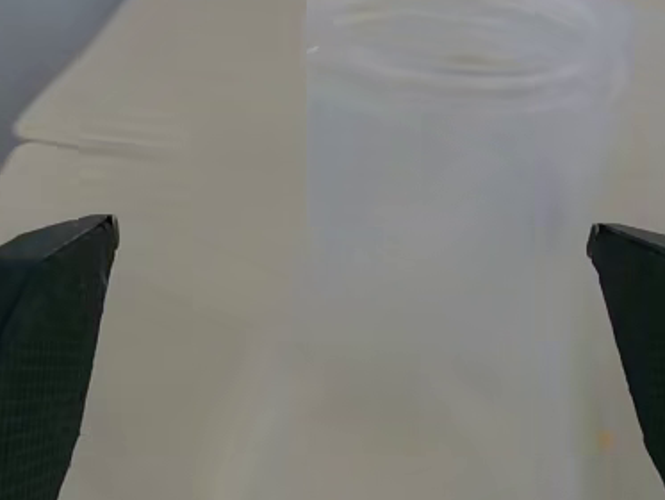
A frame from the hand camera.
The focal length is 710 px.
far object the spot at pixel (x=40, y=302) vs the spot at pixel (x=47, y=172) = the spot at pixel (x=47, y=172)
farther from camera (the spot at pixel (x=36, y=411) vs the spot at pixel (x=623, y=324)) = the spot at pixel (x=623, y=324)
the spot at pixel (x=150, y=108) vs the spot at pixel (x=624, y=309) depth delta = 24cm
camera depth of the spot at pixel (x=40, y=272) = 7cm
distance from the spot at pixel (x=623, y=324) to the spot at pixel (x=47, y=172) = 26cm
